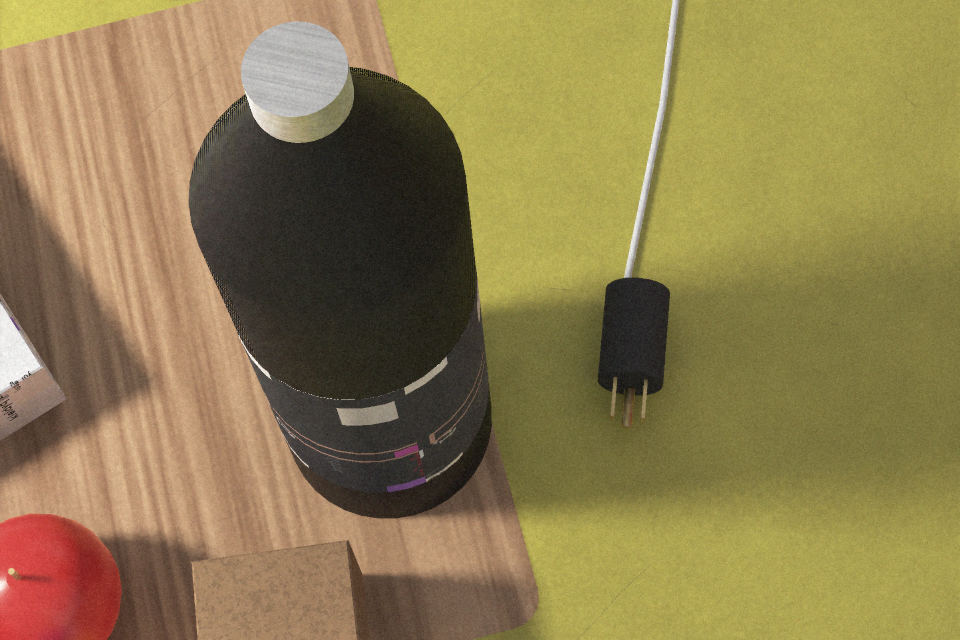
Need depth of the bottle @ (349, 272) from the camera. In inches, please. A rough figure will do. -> 23 in
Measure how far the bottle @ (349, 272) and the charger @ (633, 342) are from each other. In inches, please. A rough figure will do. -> 10 in
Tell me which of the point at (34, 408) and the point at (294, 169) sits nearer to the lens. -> the point at (294, 169)
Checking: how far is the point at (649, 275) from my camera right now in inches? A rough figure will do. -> 33 in
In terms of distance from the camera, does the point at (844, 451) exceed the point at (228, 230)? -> yes
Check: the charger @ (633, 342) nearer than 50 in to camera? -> yes
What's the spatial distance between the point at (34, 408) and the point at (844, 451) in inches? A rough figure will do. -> 14 in
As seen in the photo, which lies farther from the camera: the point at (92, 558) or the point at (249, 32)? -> the point at (249, 32)
